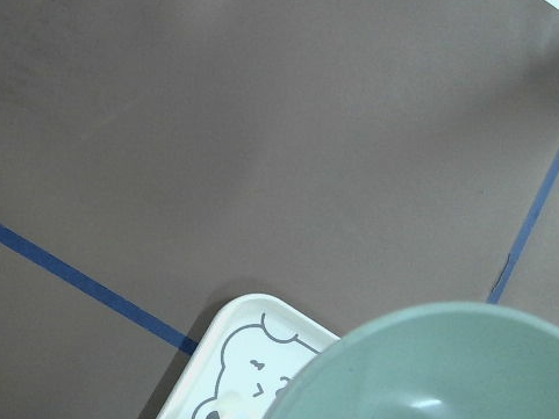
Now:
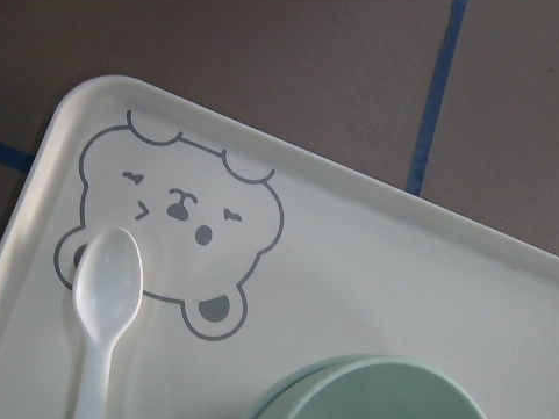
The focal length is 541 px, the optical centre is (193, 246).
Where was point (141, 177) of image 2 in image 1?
[262, 364]
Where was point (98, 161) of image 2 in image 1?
[235, 349]
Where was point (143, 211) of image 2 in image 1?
[259, 391]
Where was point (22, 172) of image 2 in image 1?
[180, 350]
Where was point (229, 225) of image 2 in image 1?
hidden
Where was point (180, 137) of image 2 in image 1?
[296, 338]
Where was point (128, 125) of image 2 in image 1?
[261, 325]
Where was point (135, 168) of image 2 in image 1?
[260, 358]
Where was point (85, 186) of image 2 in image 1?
[222, 367]
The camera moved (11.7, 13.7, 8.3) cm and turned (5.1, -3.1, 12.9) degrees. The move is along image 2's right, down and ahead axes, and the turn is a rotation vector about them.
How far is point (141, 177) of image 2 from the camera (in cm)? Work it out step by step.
In image 1: (262, 364)
Lens distortion: small
Corrected for the turn = (262, 364) rotated by (-5.1, 3.1, -12.9) degrees = (325, 394)
Parallax in y = 394 − 177 = 217 px
Pixels from centre = 394 − 246 = 148 px
Depth = (focal length × move down − pixels from centre × move ahead) / parallax = (541 × 13.7 − 148 × 8.3) / 217 = (7411.7 − 1228.4) / 217 = 6183.3 / 217 = 28.5 cm
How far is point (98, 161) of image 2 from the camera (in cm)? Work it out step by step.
In image 1: (235, 349)
Lens distortion: small
Corrected for the turn = (235, 349) rotated by (-5.1, 3.1, -12.9) degrees = (294, 385)
Parallax in y = 385 − 161 = 224 px
Pixels from centre = 385 − 246 = 139 px
Depth = (focal length × move down − pixels from centre × move ahead) / parallax = (541 × 13.7 − 139 × 8.3) / 224 = (7411.7 − 1153.7) / 224 = 6258 / 224 = 27.9 cm
